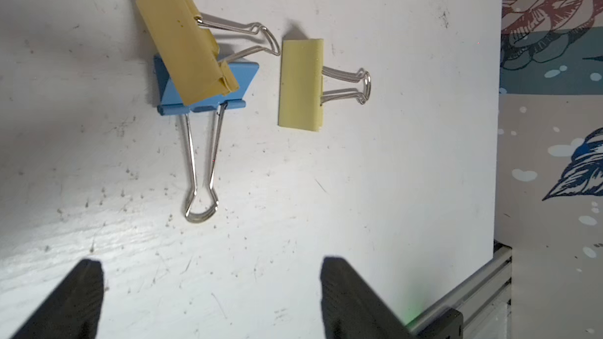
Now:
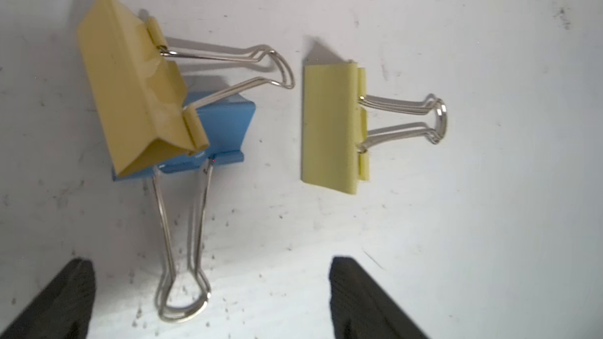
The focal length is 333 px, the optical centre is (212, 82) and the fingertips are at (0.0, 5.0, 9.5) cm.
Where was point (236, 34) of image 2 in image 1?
[239, 12]
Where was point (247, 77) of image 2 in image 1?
[249, 46]
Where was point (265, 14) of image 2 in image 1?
out of view
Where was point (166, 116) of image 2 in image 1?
[215, 65]
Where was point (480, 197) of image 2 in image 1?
[387, 144]
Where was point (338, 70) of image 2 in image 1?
[310, 44]
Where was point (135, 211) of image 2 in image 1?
[169, 142]
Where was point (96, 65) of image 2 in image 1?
[159, 27]
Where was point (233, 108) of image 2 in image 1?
[244, 66]
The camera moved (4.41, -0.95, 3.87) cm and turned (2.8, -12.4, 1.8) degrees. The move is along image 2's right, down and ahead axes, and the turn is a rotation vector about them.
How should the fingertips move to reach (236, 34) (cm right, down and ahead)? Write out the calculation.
Same point in image 1: (239, 12)
Lens distortion: small
Without the rotation = (239, 12) rotated by (-2.8, 12.4, -1.8) degrees = (311, 24)
Shift in x = 311 - 236 = 75 px
Pixels from centre = 311 - 212 = 99 px
Depth = (focal length * move right - pixels from centre * move ahead) / shift = (333 * 4.41 - 99 * 3.87) / 75 = (1468.53 - 383.13) / 75 = 1085.4 / 75 = 14.5 cm
Right of the camera = (x - centre x) * depth / focal length = (236 - 212) * 14.5 / 333 = 1.0 cm
Down from the camera = (y - centre y) * depth / focal length = (34 - 82) * 14.5 / 333 = -2.1 cm
From the fingertips = (right, down, depth) - fingertips = (1.0, -2.1, 14.5) - (0.0, 5.0, 9.5) = (1.0, -7.1, 5.0) cm
Between the fingers? no
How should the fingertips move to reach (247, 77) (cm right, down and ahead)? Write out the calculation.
Same point in image 1: (249, 46)
Lens distortion: small
Without the rotation = (249, 46) rotated by (-2.8, 12.4, -1.8) degrees = (324, 59)
Shift in x = 324 - 247 = 77 px
Pixels from centre = 324 - 212 = 112 px
Depth = (focal length * move right - pixels from centre * move ahead) / shift = (333 * 4.41 - 112 * 3.87) / 77 = (1468.53 - 433.44) / 77 = 1035.09 / 77 = 13.4 cm
Right of the camera = (x - centre x) * depth / focal length = (247 - 212) * 13.4 / 333 = 1.4 cm
Down from the camera = (y - centre y) * depth / focal length = (77 - 82) * 13.4 / 333 = -0.2 cm
From the fingertips = (right, down, depth) - fingertips = (1.4, -0.2, 13.4) - (0.0, 5.0, 9.5) = (1.4, -5.2, 3.9) cm
Between the fingers? no
